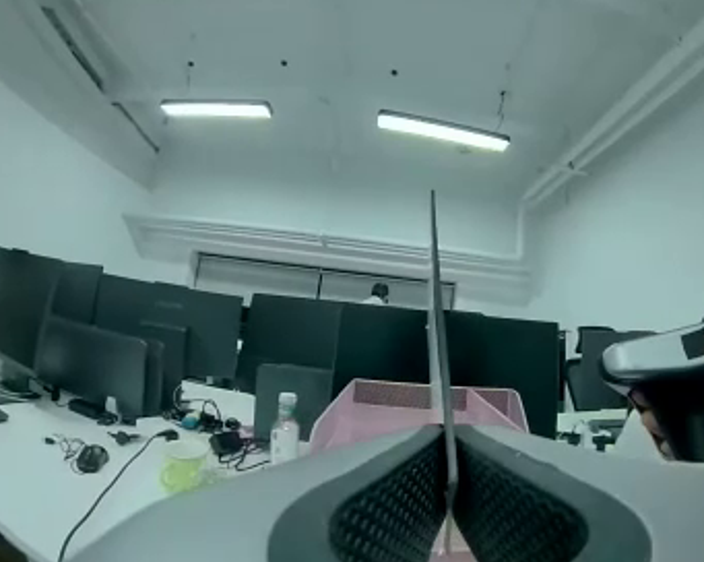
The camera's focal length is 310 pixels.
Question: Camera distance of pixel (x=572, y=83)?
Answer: about 6.4 feet

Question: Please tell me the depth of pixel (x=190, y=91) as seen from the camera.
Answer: about 10.2 feet

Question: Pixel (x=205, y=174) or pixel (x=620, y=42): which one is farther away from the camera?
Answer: pixel (x=205, y=174)

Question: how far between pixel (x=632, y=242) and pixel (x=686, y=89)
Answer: about 4.2 feet

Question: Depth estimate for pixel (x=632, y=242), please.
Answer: about 5.8 feet

